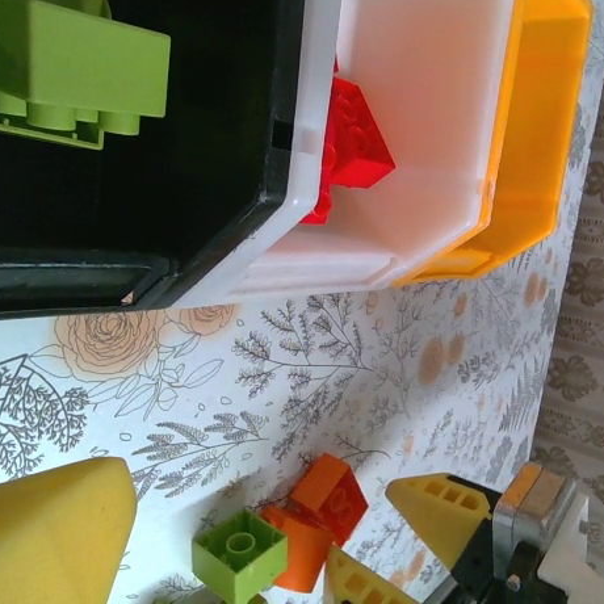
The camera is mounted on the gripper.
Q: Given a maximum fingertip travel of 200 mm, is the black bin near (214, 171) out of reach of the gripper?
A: no
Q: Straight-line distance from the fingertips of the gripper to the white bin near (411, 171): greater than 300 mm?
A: no
